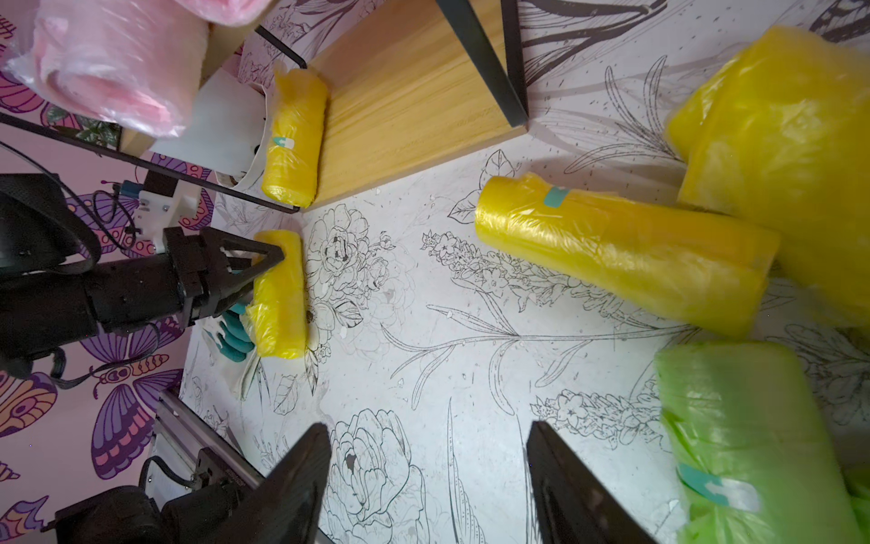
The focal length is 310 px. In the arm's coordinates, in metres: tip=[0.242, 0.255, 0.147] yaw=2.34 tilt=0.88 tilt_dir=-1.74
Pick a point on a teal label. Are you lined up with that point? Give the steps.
Teal label: at (554, 199)
Going straight down, the gripper lands at: (548, 385)
Offset right in the image ≈ 0.024 m
Offset up in the image ≈ 0.102 m
Image right, in the arm's axes = (cos(yaw), sin(yaw)) = (cos(2.34), sin(2.34)) = (-0.696, 0.718)
Image up, in the arm's axes = (-sin(yaw), cos(yaw)) = (-0.718, -0.696)
Move = offset right * image right + offset up * image up = 0.024 * (-0.696, 0.718) + 0.102 * (-0.718, -0.696) = (-0.090, -0.054) m
Goal = tip + move = (0.242, 0.255) + (-0.090, -0.054) = (0.152, 0.201) m
Distance to move = sqrt((-0.090)^2 + (-0.054)^2) = 0.105 m
Lined up (within 0.02 m)? 0.105 >= 0.02, so no
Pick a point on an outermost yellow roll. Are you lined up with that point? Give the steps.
Outermost yellow roll: at (687, 263)
Going straight down, the gripper lands at: (548, 385)
Offset right in the image ≈ 0.077 m
Offset up in the image ≈ 0.061 m
Image right, in the arm's axes = (cos(yaw), sin(yaw)) = (cos(2.34), sin(2.34)) = (-0.696, 0.718)
Image up, in the arm's axes = (-sin(yaw), cos(yaw)) = (-0.718, -0.696)
Move = offset right * image right + offset up * image up = 0.077 * (-0.696, 0.718) + 0.061 * (-0.718, -0.696) = (-0.097, 0.013) m
Goal = tip + move = (0.242, 0.255) + (-0.097, 0.013) = (0.145, 0.268) m
Distance to move = sqrt((-0.097)^2 + 0.013^2) = 0.098 m
Lined up (within 0.02 m)? 0.098 >= 0.02, so no
